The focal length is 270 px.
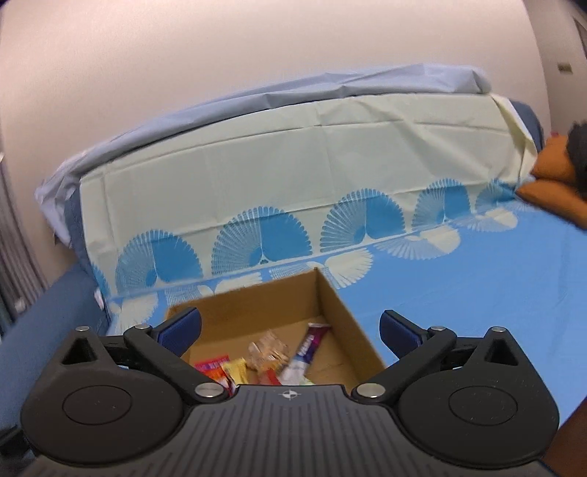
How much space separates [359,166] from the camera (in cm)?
74.2

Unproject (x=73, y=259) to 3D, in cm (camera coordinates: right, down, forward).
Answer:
(-85.6, 5.1, 83.4)

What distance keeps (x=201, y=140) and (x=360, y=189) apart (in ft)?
1.518

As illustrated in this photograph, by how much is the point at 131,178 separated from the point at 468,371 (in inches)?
31.67

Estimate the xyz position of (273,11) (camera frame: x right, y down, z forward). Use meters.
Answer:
(-0.059, -0.800, 0.678)

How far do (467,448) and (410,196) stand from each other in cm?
84.0

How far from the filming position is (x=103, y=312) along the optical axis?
635mm

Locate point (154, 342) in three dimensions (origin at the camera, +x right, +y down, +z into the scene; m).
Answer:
(-0.044, 0.031, 0.077)

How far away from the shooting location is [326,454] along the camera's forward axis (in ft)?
0.126

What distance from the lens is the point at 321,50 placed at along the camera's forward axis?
752 millimetres

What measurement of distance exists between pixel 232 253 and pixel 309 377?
430 millimetres

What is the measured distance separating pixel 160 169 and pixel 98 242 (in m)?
0.278

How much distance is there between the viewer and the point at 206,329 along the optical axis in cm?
48.6

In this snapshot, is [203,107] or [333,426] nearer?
[333,426]

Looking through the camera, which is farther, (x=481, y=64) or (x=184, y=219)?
(x=481, y=64)

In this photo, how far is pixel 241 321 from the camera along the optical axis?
0.492 metres

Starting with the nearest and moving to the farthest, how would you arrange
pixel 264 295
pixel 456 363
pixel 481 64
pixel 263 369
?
pixel 456 363 < pixel 263 369 < pixel 264 295 < pixel 481 64

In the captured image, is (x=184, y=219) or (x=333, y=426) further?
(x=184, y=219)

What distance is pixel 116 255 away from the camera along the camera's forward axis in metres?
0.671

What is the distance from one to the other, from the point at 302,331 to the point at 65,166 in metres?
0.889

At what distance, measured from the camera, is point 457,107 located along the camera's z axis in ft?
2.494

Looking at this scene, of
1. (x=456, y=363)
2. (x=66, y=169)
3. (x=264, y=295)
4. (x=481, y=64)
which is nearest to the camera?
(x=456, y=363)

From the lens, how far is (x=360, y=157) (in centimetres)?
73.9
